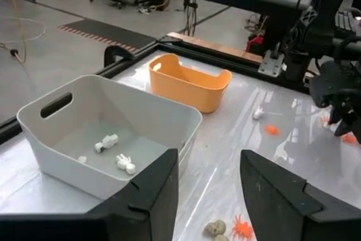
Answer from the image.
[request] What is the two-direction offset between the gripper axis and the orange spider at (243, 227)? [m]
[reply] 0.055 m right and 0.171 m down
[request] what depth is the orange spider at (243, 227) at
[m]
[reply] 0.302 m
[request] How far must I translate sideways so my jaws align with the grey tray at (109, 125)? [m]
[reply] 0.135 m left
[request] how far forward along the tool axis is the grey tray at (109, 125) relative to the finger tips
[m]
[reply] 0.284 m
